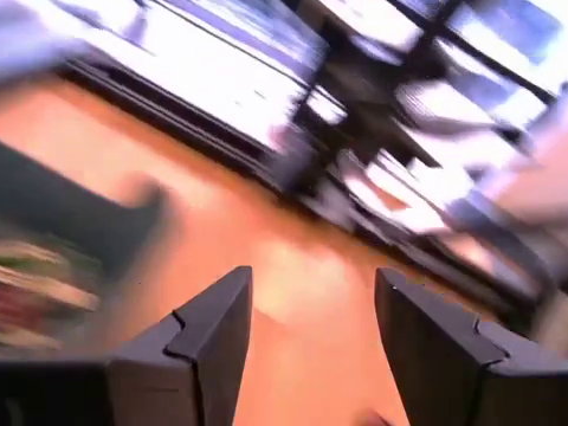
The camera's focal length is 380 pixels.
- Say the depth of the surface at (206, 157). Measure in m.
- Estimated at 0.523 m.
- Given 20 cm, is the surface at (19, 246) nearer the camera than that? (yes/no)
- No.
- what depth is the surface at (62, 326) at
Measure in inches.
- It's about 11.2 in away.
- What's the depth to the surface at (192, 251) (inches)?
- Roughly 15.7 in.
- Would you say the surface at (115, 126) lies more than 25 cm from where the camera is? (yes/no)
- Yes.
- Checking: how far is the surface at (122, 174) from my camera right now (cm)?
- 43.0 cm from the camera.
